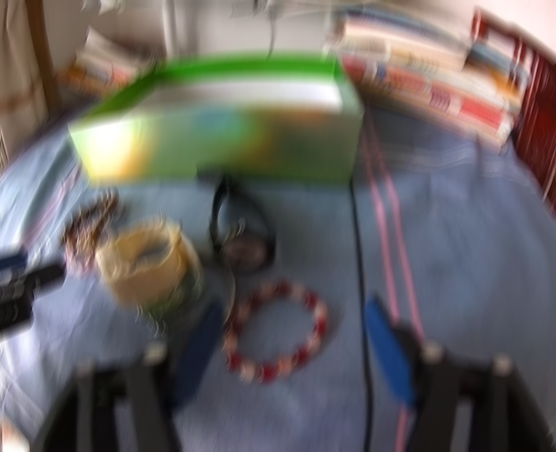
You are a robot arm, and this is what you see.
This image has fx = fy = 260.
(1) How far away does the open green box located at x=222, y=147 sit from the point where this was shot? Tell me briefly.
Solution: Approximately 19.5 centimeters.
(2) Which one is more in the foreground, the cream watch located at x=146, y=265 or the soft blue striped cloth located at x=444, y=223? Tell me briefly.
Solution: The cream watch is closest.
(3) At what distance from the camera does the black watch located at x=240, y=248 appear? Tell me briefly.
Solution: Close to 15.3 centimeters.
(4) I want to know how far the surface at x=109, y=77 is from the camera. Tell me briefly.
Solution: 40.9 centimeters, roughly.
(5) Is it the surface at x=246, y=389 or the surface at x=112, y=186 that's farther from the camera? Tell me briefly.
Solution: The surface at x=112, y=186 is farther.
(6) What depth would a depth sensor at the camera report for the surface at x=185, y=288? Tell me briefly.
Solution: Roughly 14.7 centimeters.
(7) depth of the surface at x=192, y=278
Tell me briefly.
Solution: Estimated at 15.2 centimeters.
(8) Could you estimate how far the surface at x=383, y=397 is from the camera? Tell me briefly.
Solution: I'd say 10.5 centimeters.
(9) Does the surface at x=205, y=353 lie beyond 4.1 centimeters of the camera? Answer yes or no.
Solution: Yes
